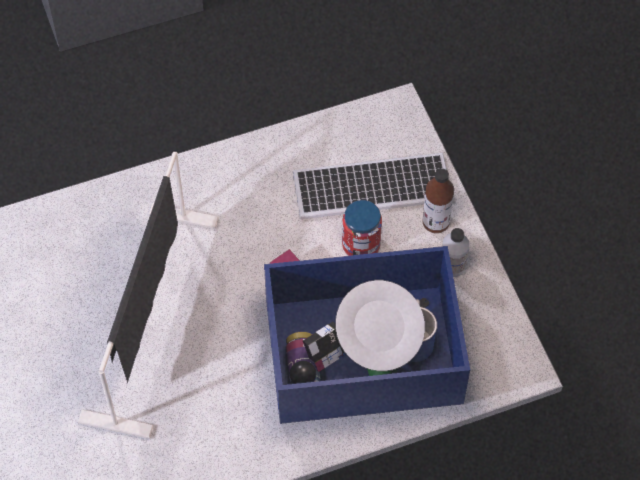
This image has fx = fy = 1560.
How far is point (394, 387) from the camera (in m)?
3.26
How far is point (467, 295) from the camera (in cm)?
351.2
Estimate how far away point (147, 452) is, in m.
3.32
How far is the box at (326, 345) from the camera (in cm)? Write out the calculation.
True size ≈ 7.2 cm
Edge pixels: (309, 356), (337, 339)
Size in the image = √((337 − 309)² + (356 − 339)²) = 33 px
Distance from the camera = focal length × true size / size in the image = 1560 × 7.2 / 33 = 340.4 cm
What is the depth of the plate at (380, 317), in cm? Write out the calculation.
True size ≈ 19.1 cm
Edge pixels: (380, 281), (380, 370)
Size in the image = 370 − 281 = 89 px
Distance from the camera = focal length × true size / size in the image = 1560 × 19.1 / 89 = 334.8 cm
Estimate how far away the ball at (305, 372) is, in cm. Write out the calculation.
True size ≈ 5.3 cm
Edge pixels: (290, 372), (315, 372)
Size in the image = 315 − 290 = 25 px
Distance from the camera = focal length × true size / size in the image = 1560 × 5.3 / 25 = 330.7 cm
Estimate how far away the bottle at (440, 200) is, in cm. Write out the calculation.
True size ≈ 6.0 cm
Edge pixels: (425, 199), (452, 202)
Size in the image = √((452 − 425)² + (202 − 199)²) = 27 px
Distance from the camera = focal length × true size / size in the image = 1560 × 6.0 / 27 = 346.7 cm
